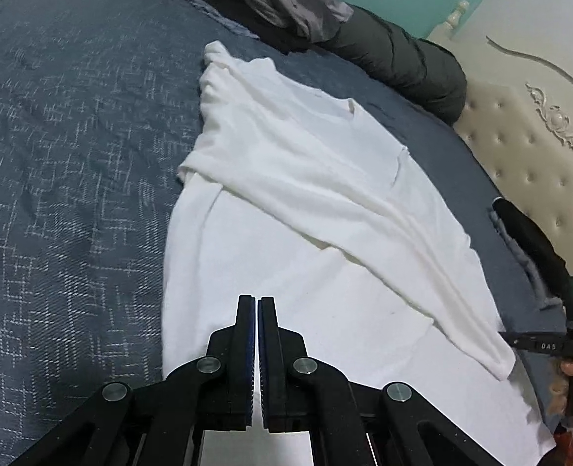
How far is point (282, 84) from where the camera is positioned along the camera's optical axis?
0.39m

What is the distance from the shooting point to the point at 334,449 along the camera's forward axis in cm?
5.0

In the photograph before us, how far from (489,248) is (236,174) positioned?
0.58m

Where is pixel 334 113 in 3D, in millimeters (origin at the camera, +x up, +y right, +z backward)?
(183, 76, -442)

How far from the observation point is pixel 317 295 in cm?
20.6

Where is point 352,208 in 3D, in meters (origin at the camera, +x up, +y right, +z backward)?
(0.022, 0.061, -0.276)

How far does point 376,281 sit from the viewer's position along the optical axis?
0.817ft

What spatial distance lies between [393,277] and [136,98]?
274 mm

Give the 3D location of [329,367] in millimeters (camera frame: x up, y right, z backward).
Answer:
(-38, 13, -79)

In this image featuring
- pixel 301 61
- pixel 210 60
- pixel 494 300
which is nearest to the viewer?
pixel 210 60

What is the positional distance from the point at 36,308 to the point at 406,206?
15.20 inches

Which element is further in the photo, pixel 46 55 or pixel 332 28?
pixel 332 28

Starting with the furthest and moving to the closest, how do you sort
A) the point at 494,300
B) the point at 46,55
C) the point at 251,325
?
1. the point at 494,300
2. the point at 46,55
3. the point at 251,325

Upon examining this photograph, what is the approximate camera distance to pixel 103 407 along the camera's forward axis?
5.5 cm

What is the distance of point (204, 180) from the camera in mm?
199

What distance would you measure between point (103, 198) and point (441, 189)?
58.7 centimetres

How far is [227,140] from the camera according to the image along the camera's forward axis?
0.745ft

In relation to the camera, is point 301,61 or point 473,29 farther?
point 473,29

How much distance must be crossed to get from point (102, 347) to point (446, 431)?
0.14 meters

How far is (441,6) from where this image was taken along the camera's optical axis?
982 mm

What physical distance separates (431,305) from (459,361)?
0.07m

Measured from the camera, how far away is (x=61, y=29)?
0.690 ft
